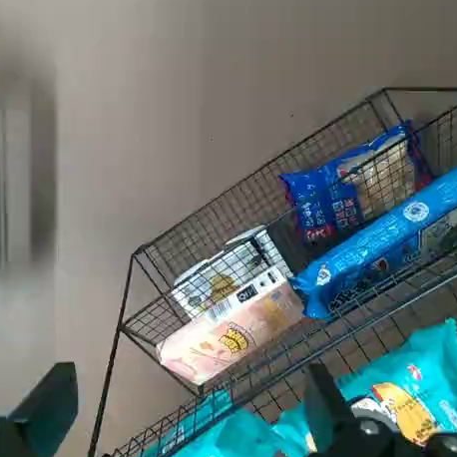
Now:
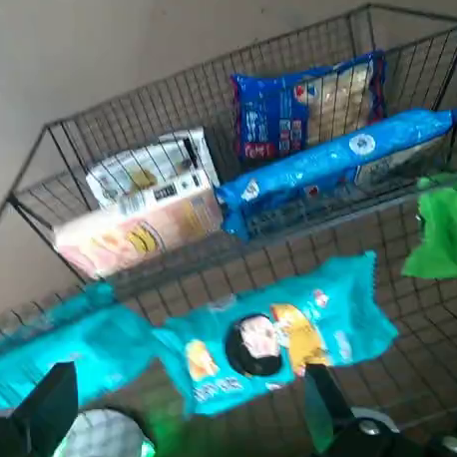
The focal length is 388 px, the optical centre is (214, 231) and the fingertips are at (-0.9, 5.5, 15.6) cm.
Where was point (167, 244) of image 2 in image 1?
[257, 340]
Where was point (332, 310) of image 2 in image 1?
[430, 381]
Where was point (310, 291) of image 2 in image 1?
[404, 367]
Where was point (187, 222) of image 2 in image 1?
[272, 316]
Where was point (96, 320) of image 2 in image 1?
[222, 426]
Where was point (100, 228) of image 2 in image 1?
[196, 338]
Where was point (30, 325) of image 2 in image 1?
[166, 439]
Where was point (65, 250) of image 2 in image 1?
[169, 363]
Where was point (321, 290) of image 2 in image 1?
[414, 364]
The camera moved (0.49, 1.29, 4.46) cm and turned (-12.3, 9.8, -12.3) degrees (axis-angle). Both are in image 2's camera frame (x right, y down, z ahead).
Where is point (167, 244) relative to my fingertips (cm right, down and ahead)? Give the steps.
In image 1: (257, 340)
Lens distortion: small
With the camera's turn undone = (257, 340) rotated by (12.3, -9.8, 12.3) degrees = (176, 254)
Shift in y = 254 − 244 = 10 px
Pixels from centre = 254 − 231 = 23 px
Depth = (focal length × move down − pixels from centre × move ahead) / shift = (388 × 1.29 − 23 × 4.46) / 10 = (500.52 − 102.58) / 10 = 397.94 / 10 = 39.8 cm
Right of the camera = (x − centre x) × depth / focal length = (167 − 214) × 39.8 / 388 = -4.8 cm
Down from the camera = (y − centre y) × depth / focal length = (244 − 231) × 39.8 / 388 = 1.3 cm
From the fingertips = (right, down, depth) − fingertips = (-4.8, 1.3, 39.8) − (-0.9, 5.5, 15.6) = (-3.9, -4.2, 24.2) cm
Is that point where the fingertips would close? no
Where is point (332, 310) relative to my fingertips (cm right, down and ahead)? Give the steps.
In image 1: (430, 381)
Lens distortion: small
With the camera's turn undone = (430, 381) rotated by (12.3, -9.8, 12.3) degrees = (317, 315)
Shift in x = 317 − 332 = -15 px
Pixels from centre = 317 − 214 = 103 px
Depth = (focal length × move right − pixels from centre × move ahead) / shift = (388 × 0.49 − 103 × 4.46) / (-15) = (190.12 − 459.38) / (-15) = -269.26 / (-15) = 18.0 cm
Right of the camera = (x − centre x) × depth / focal length = (332 − 214) × 18.0 / 388 = 5.5 cm
Down from the camera = (y − centre y) × depth / focal length = (310 − 231) × 18.0 / 388 = 3.7 cm
From the fingertips = (right, down, depth) − fingertips = (5.5, 3.7, 18.0) − (-0.9, 5.5, 15.6) = (6.4, -1.8, 2.4) cm
Is that point where the fingertips would close? no
